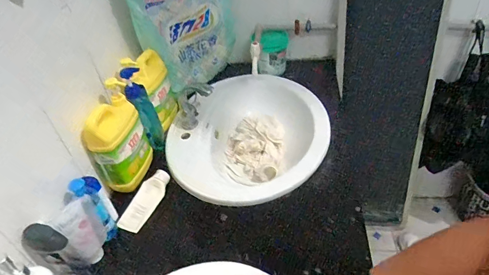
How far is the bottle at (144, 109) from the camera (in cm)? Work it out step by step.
Edges: (126, 67), (160, 152)
Physical size ≈ 23.6 cm
Size in the image = √((160 − 126)² + (152 − 67)²) = 92 px
Focal length ≈ 340 px
Distance = focal length × physical size / size in the image = 340 × 23.6 / 92 = 87.2 cm
